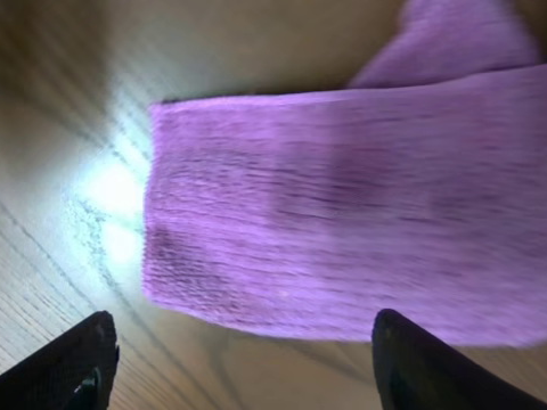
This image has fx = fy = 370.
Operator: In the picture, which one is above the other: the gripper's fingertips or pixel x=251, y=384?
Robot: In the picture, the gripper's fingertips are above pixel x=251, y=384.
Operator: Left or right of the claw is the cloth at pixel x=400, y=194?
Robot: Right, that's it.
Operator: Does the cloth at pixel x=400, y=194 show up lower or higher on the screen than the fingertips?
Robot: In the image, the cloth at pixel x=400, y=194 appears higher than the fingertips.
